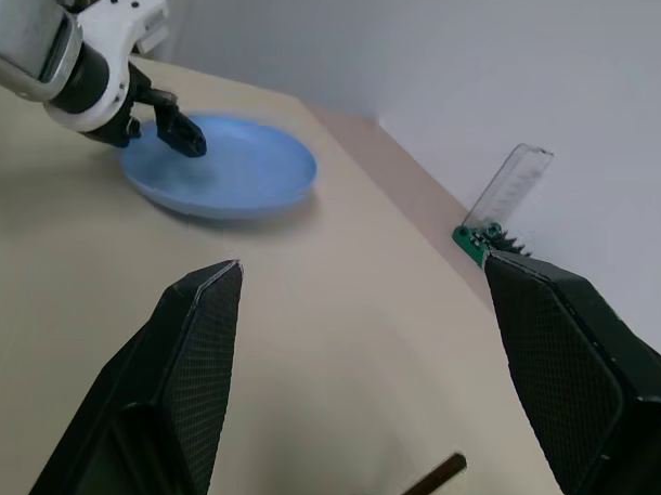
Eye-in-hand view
Seen from the camera, the point at x=605, y=474 lies at a depth of 2.5 in.
A string stretched from the point at x=605, y=474 to the point at x=519, y=314 would measure 1.2 in.
The estimated depth of the point at x=59, y=61 from the camera is 9.9 in.
